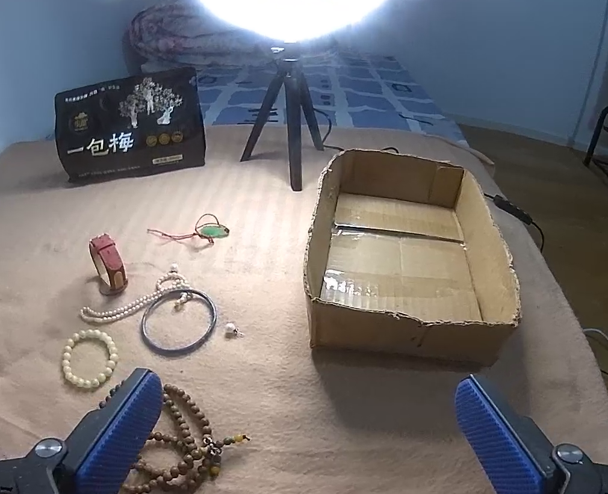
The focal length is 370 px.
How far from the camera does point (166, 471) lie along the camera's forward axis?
0.668 ft

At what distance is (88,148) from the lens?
485mm

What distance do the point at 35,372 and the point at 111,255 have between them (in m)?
0.136

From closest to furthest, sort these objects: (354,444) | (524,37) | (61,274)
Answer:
(354,444), (61,274), (524,37)

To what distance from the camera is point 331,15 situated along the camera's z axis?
39.8 cm

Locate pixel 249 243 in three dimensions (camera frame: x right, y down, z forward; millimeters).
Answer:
(-60, -3, 406)

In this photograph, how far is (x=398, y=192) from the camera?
470mm

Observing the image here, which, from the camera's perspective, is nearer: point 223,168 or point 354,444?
point 354,444

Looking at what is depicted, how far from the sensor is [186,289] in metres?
0.345

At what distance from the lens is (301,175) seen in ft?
1.756

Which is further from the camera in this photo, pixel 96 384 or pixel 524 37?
pixel 524 37

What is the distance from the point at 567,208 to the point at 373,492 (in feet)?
4.595

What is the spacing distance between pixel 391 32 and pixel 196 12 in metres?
0.921

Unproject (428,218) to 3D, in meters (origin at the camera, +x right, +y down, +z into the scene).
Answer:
(0.155, -0.037, 0.442)

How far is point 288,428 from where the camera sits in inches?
9.72

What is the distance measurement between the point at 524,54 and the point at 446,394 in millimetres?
1911

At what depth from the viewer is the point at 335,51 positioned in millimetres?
1158

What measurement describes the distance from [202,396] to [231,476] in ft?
0.225

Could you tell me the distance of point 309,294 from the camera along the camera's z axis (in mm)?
263

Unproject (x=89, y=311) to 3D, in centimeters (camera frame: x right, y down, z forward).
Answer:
(-21.1, 6.1, 31.8)

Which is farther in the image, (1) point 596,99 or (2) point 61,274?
(1) point 596,99

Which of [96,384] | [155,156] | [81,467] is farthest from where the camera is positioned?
[155,156]

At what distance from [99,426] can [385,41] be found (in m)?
1.823
